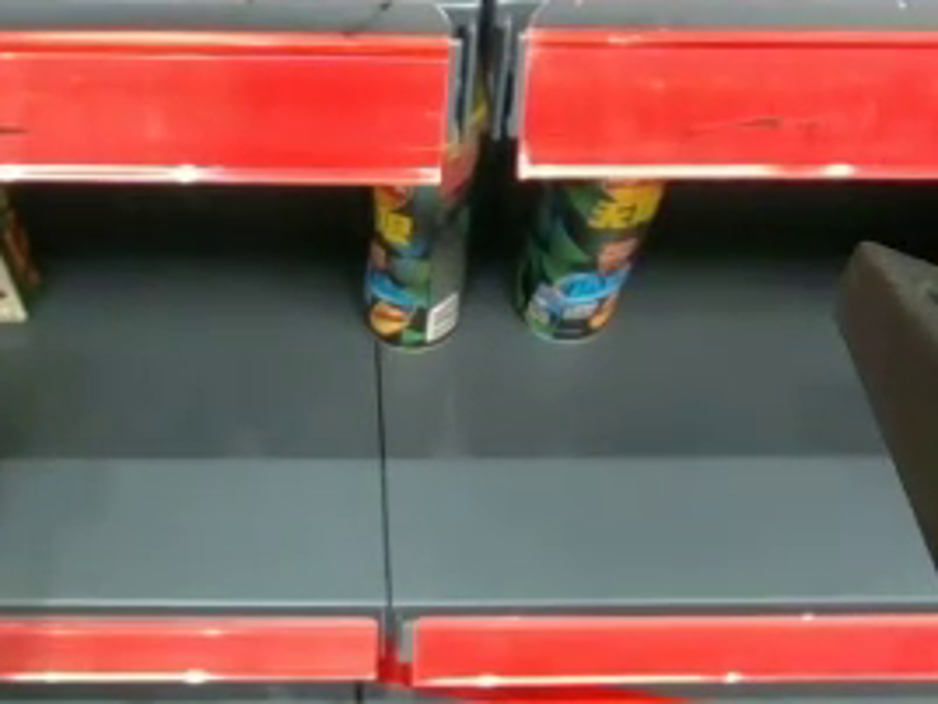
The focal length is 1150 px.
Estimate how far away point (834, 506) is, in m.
0.633
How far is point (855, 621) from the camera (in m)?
0.603
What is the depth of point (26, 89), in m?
0.308
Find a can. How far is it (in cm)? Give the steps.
Location: (589, 222)
Endpoints: (529, 231), (630, 271)
Span in the image = √((630 - 529)² + (271 - 231)²) = 109 px
True span ≈ 6.1 cm
Distance from the camera = focal length × true span / span in the image = 1150 × 6.1 / 109 = 64.4 cm
